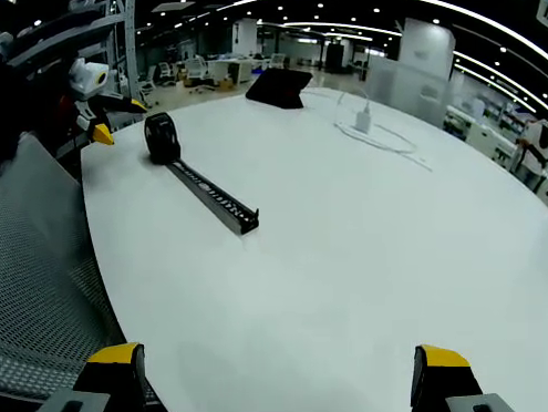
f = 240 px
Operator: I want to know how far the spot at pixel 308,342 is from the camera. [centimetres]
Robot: The camera is 15.9 centimetres from the spot at pixel 308,342.
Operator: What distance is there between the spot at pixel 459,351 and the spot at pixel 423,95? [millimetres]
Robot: ~1206 millimetres
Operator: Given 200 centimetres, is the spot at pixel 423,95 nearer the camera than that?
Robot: Yes
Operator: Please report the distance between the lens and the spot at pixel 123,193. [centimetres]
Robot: Close to 30.6 centimetres.
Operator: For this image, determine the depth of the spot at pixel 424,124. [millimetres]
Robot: Looks like 675 millimetres.
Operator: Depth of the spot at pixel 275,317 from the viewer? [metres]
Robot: It's 0.176 metres away.
